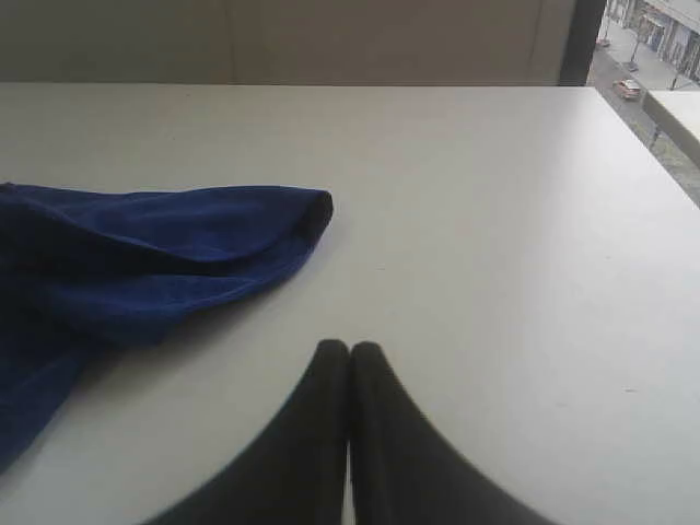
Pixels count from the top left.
Prompt: Which of the two, the surface at (295, 413) or the surface at (96, 188), is further from the camera?
Response: The surface at (96, 188)

Prompt: Find the depth of the surface at (293, 478). Round it.
Response: About 3 inches

Prompt: need distance the surface at (295, 413) to the surface at (96, 221)
Round it.
Response: About 14 inches

Prompt: what depth is the surface at (96, 221) at
Round it.
Response: About 16 inches

Prompt: Depth reading at the surface at (175, 22)? Round it.
Response: About 38 inches

Prompt: Pick the farther one: the surface at (196, 497) or the surface at (242, 422).
Response: The surface at (242, 422)

